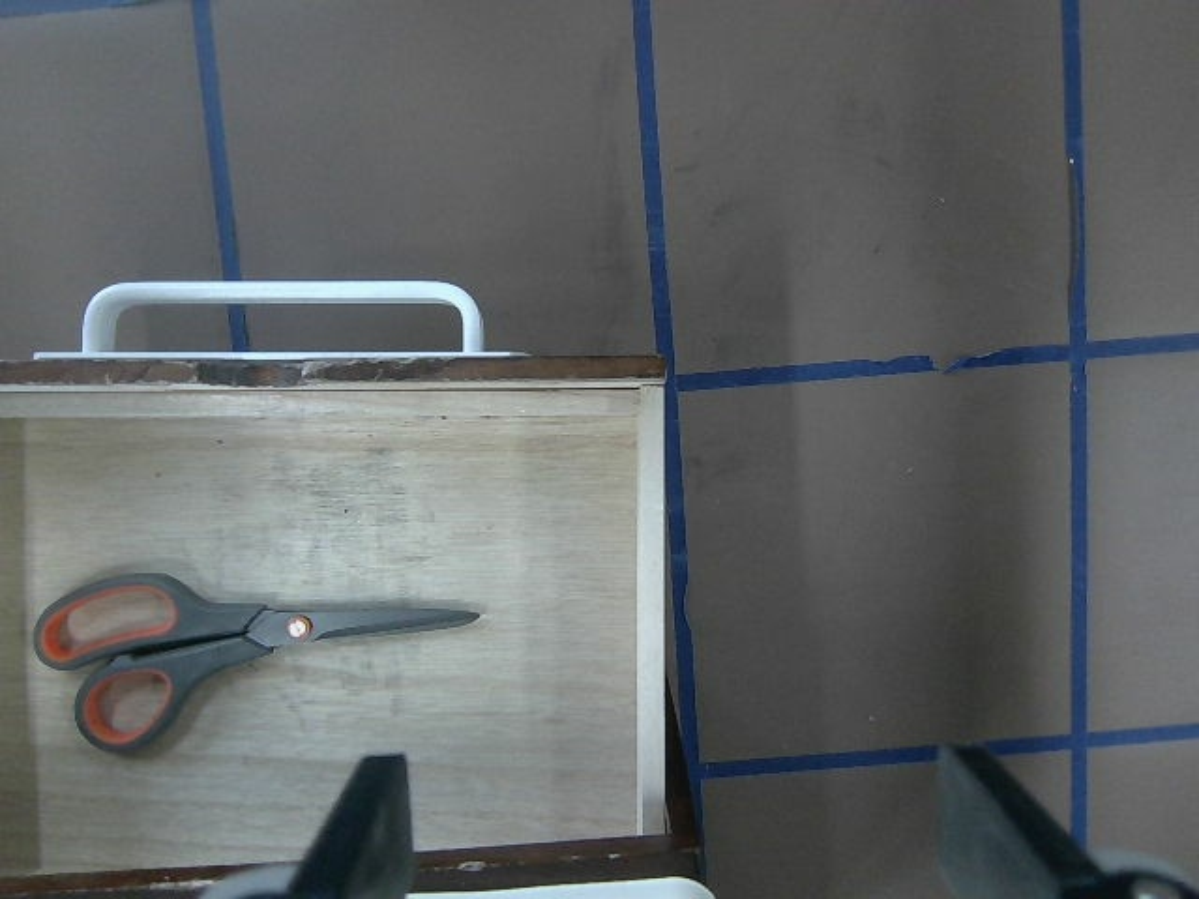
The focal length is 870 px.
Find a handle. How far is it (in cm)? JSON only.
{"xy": [126, 613], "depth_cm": 39.1}
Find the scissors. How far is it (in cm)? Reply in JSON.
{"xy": [163, 637], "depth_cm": 38.7}
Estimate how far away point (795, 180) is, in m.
0.493
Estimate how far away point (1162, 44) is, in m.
0.485
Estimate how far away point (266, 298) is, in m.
0.366
